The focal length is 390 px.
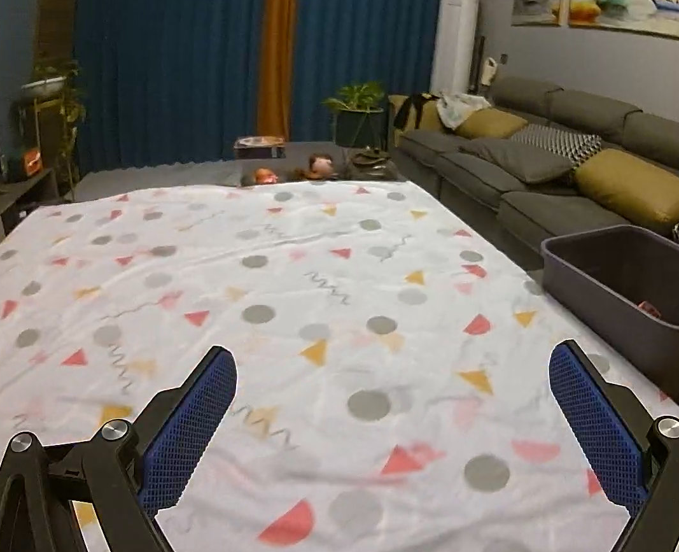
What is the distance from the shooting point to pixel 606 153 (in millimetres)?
1559

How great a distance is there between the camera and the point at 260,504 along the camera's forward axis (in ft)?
0.676

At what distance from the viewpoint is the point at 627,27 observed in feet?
4.858

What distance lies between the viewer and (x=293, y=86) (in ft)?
9.808

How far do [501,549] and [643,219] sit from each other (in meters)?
1.687

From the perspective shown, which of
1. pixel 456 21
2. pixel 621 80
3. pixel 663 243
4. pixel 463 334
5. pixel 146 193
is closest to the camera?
pixel 463 334

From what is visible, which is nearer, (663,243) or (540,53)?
(663,243)

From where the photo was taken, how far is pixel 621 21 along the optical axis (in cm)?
150.6

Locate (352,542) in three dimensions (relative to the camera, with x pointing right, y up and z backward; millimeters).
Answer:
(1, -155, -186)

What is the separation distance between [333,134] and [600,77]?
6.051ft

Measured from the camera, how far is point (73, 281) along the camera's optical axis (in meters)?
0.393

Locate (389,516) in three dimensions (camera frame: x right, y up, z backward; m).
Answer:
(0.025, -0.146, -0.202)

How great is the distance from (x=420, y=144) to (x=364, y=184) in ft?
5.960

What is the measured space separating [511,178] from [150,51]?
2886mm

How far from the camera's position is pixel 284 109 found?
10.063ft

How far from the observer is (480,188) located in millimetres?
1757

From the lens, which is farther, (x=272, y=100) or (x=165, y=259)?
(x=272, y=100)

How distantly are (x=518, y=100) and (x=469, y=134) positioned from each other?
506 millimetres

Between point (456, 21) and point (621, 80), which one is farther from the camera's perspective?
point (456, 21)

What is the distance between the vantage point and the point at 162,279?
1.353 feet

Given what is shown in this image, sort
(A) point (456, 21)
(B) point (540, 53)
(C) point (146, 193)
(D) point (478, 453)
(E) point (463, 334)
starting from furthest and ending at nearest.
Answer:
1. (A) point (456, 21)
2. (B) point (540, 53)
3. (C) point (146, 193)
4. (E) point (463, 334)
5. (D) point (478, 453)

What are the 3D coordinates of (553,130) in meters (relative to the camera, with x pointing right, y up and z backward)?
(1.266, 0.859, -1.941)

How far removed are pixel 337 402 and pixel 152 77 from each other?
329.1 cm
